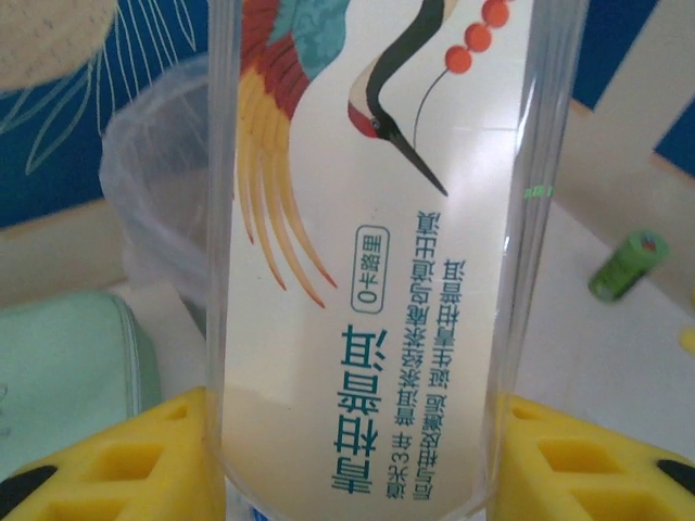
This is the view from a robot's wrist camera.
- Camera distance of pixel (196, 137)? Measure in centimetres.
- Its depth is about 41 cm.
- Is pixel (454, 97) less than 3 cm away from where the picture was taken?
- no
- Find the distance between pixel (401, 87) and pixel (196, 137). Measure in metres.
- Straight line: 0.39 m.
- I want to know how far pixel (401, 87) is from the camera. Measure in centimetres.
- It's 6 cm away.
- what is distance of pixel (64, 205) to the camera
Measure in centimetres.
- 48 cm.
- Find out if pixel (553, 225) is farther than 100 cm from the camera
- no
